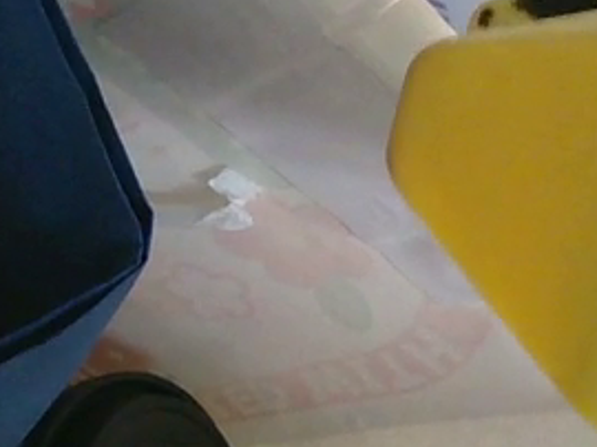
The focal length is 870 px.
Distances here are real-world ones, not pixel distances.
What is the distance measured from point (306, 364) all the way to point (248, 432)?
5.9 cm

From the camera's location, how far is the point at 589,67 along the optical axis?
0.252 ft

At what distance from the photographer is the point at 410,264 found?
0.23 m

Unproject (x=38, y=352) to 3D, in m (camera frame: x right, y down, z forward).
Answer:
(-0.045, 0.022, 0.146)

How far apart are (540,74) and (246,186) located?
146 millimetres

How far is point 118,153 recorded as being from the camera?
0.475ft

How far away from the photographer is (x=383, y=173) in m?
0.20

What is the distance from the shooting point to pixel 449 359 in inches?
10.06

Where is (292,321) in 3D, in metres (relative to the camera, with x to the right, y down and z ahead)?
(-0.002, 0.030, 0.266)

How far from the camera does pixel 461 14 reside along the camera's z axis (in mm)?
814

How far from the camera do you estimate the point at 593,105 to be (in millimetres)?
77

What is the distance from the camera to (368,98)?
0.614 feet

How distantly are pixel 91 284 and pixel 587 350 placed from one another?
10.8 centimetres

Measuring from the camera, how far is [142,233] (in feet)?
0.48

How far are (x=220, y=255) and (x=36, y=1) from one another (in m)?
0.12

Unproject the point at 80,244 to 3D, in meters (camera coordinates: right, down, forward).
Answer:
(-0.042, 0.004, 0.163)

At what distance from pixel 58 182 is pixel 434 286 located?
0.11 metres

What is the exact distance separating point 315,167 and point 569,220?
0.13 metres
